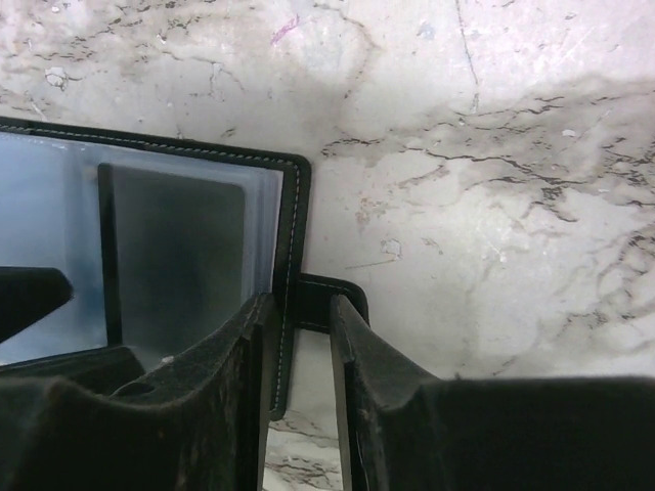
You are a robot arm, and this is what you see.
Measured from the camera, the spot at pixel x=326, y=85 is 0.138 meters away.
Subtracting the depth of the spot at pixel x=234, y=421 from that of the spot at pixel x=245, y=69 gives 0.056 meters.
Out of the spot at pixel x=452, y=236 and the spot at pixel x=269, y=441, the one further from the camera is the spot at pixel x=269, y=441.
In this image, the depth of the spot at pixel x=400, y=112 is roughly 0.137 meters.
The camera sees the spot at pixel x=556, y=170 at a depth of 0.135 meters.
